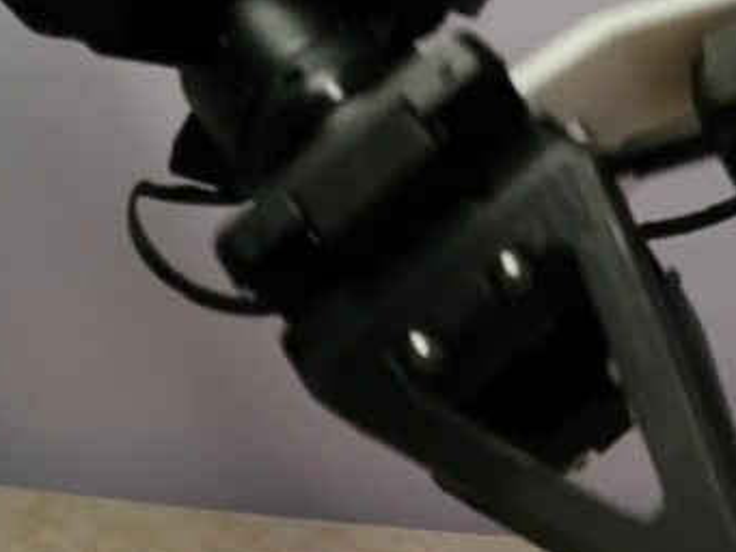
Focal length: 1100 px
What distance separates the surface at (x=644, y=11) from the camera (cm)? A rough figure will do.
Close to 22 cm.
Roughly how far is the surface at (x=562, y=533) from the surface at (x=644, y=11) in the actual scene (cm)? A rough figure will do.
About 11 cm, straight-line.
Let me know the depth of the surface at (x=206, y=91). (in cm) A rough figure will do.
It's 28 cm away.
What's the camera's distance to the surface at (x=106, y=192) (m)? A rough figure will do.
0.75 m or so.
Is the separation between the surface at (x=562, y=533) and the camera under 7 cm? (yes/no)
No
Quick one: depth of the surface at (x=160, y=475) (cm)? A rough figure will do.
Somewhere near 81 cm.
